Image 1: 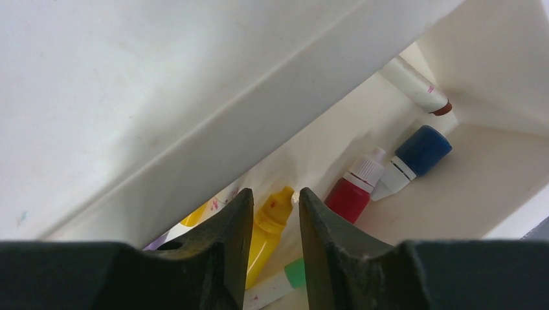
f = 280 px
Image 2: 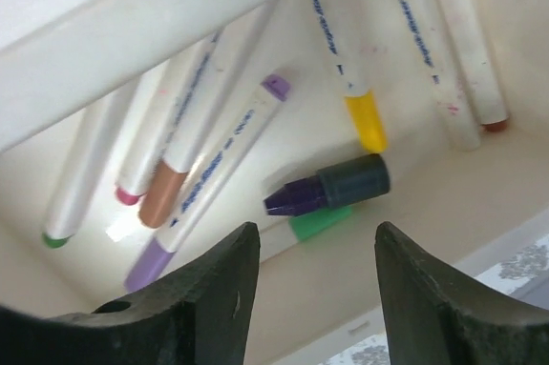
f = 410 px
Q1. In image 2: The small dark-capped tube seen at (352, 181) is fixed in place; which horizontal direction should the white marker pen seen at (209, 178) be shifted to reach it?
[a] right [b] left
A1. [a] right

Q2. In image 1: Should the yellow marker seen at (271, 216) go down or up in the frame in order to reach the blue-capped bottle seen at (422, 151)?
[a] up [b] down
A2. [a] up

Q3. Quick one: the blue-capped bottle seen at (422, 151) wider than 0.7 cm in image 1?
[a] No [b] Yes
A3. [b] Yes

